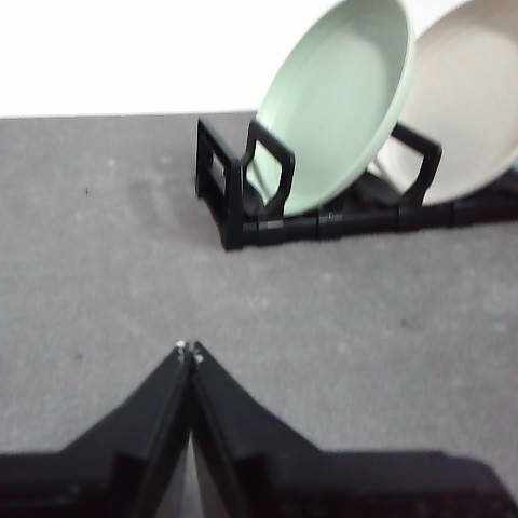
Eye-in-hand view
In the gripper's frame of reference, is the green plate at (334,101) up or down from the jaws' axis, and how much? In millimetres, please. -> Up by 50 mm.
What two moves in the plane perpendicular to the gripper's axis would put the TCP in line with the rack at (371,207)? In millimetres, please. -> Right by 169 mm and down by 43 mm.
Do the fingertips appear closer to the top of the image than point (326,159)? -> No.
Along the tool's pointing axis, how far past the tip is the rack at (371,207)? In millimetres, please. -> 329 mm.
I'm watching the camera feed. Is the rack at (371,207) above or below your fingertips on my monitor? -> Above.
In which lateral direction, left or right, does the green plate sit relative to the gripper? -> Right.
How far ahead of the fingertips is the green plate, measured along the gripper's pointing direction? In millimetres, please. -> 349 mm.
